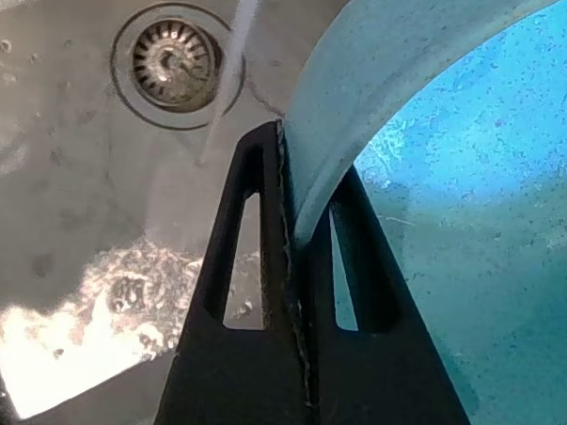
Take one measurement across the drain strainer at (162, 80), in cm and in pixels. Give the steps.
Real size ≈ 10.7 cm
Edges: (154, 123), (178, 4)
Apparent size = √((178 − 154)² + (123 − 4)²) = 121 px
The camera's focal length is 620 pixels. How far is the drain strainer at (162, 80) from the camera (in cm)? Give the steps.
Depth = focal length × real size ÷ apparent size = 620 × 10.7 ÷ 121 = 54.8 cm
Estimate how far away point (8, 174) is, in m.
0.48
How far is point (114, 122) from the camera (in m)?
0.51
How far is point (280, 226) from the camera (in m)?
0.10
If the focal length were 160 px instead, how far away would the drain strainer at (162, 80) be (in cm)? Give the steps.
Depth = focal length × real size ÷ apparent size = 160 × 10.7 ÷ 121 = 14.1 cm
